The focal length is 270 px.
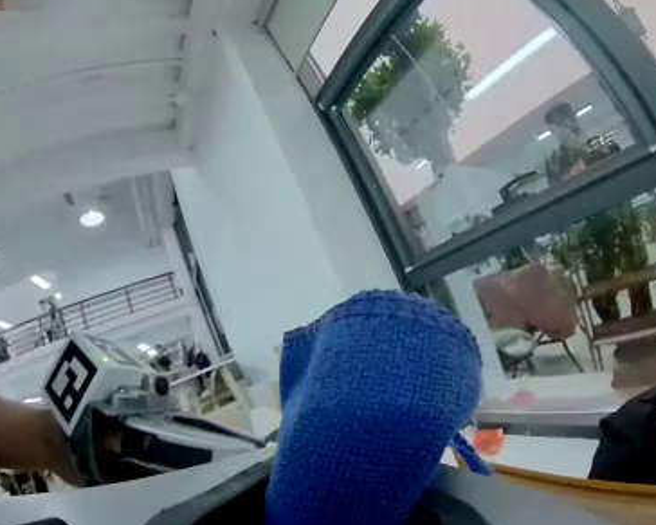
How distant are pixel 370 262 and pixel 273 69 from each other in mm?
1006

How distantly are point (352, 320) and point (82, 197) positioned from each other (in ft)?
20.478

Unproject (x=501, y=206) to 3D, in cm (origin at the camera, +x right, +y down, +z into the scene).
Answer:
(49.4, -17.5, 72.2)

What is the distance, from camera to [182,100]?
5.587 ft

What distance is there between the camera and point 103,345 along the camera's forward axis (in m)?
0.189

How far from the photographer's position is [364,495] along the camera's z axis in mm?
49

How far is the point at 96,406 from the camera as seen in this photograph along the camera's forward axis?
0.141m

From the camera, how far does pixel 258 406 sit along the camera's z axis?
64.97 inches

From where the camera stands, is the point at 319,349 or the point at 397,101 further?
the point at 397,101

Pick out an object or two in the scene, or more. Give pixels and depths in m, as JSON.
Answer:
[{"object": "blue cloth", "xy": [352, 450], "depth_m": 0.051}]

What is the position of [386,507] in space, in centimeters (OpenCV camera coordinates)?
(1.5, 5.8, 4.9)

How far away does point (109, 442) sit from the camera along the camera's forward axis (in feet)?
0.448

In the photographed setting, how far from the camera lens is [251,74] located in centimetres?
110.3

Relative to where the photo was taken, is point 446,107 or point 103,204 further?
point 103,204

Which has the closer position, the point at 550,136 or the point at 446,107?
the point at 550,136

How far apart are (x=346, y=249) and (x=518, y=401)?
90.3 cm

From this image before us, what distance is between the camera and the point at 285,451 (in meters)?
0.057

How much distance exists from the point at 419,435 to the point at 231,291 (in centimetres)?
223.0
